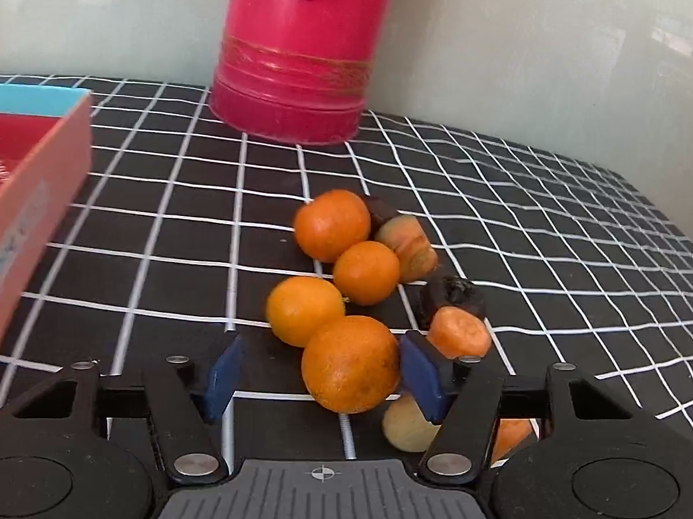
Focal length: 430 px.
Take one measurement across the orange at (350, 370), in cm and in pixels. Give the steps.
Physical span: about 3.6 cm
Endpoints: (350, 315), (350, 413)
Span in the image = 413 - 315 = 98 px
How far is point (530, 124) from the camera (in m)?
0.526
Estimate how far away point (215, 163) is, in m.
0.295
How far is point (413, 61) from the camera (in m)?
0.463
